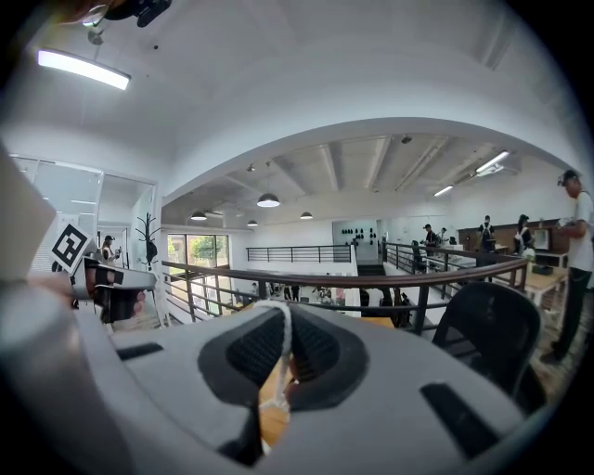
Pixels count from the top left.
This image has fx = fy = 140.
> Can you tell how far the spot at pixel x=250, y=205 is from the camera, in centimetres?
Approximately 642.1 cm.
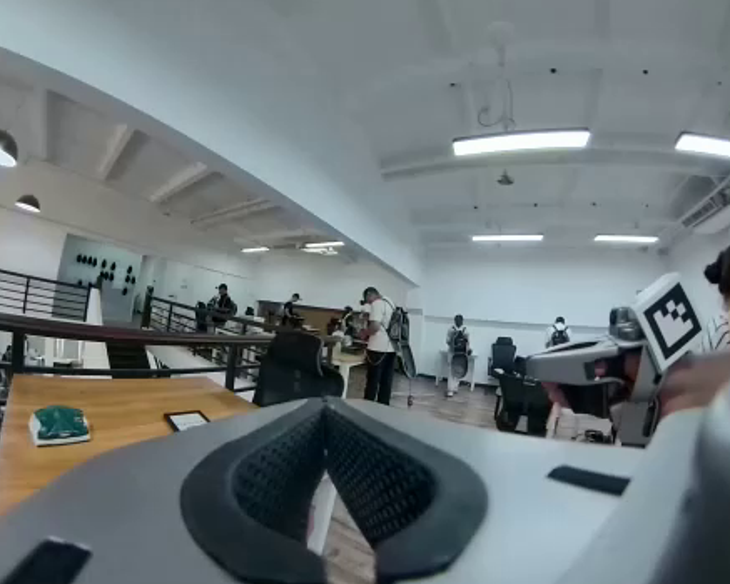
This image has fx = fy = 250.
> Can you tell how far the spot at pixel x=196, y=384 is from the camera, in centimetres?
Approximately 110.2 cm.
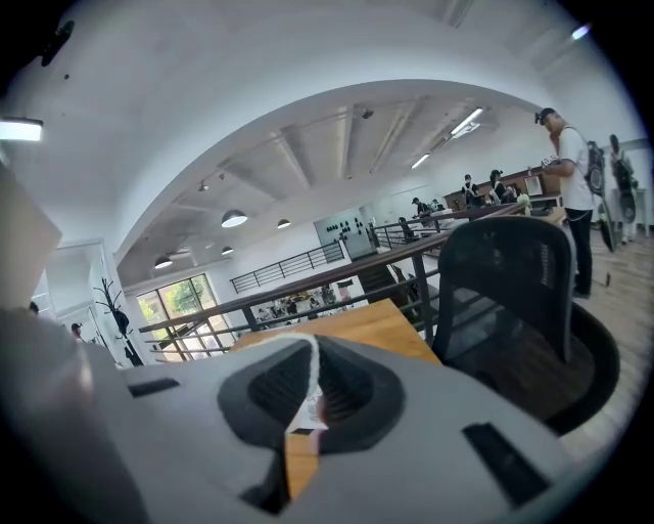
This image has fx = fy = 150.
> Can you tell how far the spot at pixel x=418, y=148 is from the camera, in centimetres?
Approximately 412.6 cm.
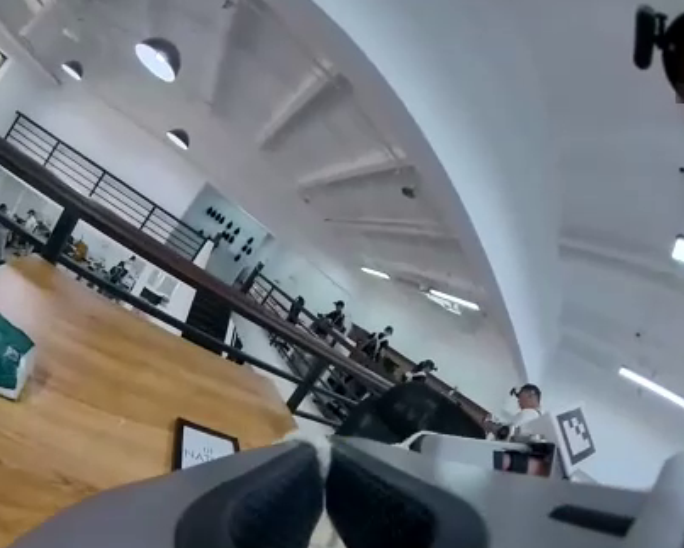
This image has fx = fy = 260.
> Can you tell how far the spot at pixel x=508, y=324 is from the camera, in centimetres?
Approximately 248.3 cm.
